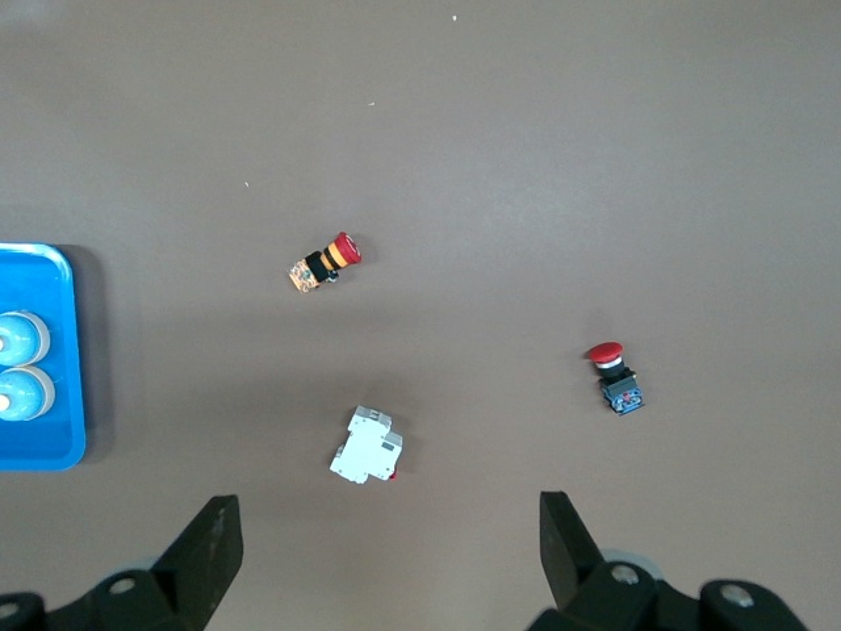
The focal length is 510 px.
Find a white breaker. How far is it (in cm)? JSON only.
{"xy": [372, 450], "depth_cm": 57.6}
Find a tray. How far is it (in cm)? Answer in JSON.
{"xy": [36, 275], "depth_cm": 58.6}
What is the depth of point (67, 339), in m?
0.564
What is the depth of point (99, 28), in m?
0.553
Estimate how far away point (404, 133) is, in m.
0.566
